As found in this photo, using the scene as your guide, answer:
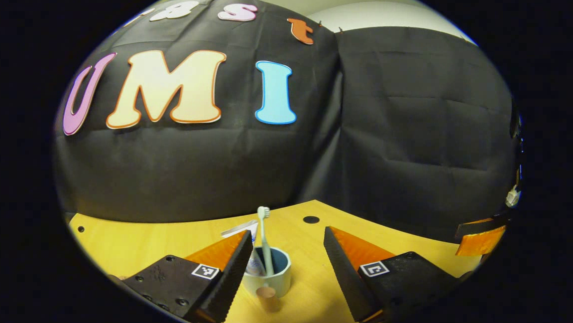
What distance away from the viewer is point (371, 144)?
0.683m

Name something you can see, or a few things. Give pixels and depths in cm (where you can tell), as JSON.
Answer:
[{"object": "pale cup", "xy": [270, 280], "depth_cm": 14.3}, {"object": "wooden desktop", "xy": [312, 298]}]

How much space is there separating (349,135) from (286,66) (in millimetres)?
489

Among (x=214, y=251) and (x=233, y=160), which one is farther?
(x=233, y=160)

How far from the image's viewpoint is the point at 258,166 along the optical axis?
51.1cm

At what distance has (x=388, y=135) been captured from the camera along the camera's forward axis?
612mm

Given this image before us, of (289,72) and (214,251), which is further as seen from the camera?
(289,72)

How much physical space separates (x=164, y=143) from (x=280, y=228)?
0.414m

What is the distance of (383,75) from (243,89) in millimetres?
659

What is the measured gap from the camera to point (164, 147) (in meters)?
0.337

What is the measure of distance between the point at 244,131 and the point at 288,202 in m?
0.346

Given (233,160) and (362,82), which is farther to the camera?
(362,82)

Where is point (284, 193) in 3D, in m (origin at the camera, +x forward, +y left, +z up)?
(0.587, 0.008, -0.135)

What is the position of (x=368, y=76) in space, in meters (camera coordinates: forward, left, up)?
(0.630, -0.420, 0.502)

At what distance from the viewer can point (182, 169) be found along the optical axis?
0.375m

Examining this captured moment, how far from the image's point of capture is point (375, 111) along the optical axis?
644 millimetres

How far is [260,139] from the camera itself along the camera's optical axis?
0.507 meters

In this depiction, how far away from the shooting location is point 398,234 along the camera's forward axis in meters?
0.307
